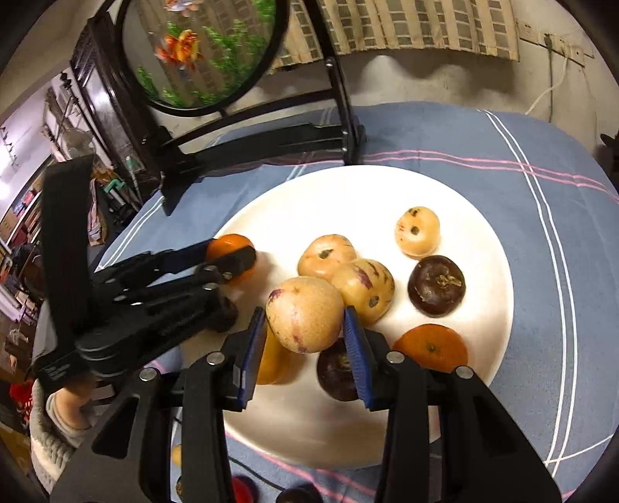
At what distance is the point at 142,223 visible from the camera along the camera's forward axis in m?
0.382

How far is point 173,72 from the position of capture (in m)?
0.231

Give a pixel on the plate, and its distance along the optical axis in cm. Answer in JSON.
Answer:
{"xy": [485, 309], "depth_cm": 11.8}

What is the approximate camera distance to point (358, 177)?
228mm

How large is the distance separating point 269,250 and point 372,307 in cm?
12.7

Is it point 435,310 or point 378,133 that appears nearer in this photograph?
point 435,310

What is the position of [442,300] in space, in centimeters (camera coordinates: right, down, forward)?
(8.5, 3.0, 13.0)

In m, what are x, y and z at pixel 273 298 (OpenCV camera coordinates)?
(-0.017, 0.024, 0.119)

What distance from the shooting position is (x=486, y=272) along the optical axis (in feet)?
0.421

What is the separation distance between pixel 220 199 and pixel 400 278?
27.8 centimetres

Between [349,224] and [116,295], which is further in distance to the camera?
[349,224]

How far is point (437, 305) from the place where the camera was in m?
0.131

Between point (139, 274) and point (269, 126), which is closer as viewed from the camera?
point (139, 274)

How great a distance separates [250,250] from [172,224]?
24.6 cm

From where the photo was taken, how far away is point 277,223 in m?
0.243

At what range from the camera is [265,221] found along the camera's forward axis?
0.244 m

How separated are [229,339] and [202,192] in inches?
13.95

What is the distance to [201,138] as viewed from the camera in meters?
1.163
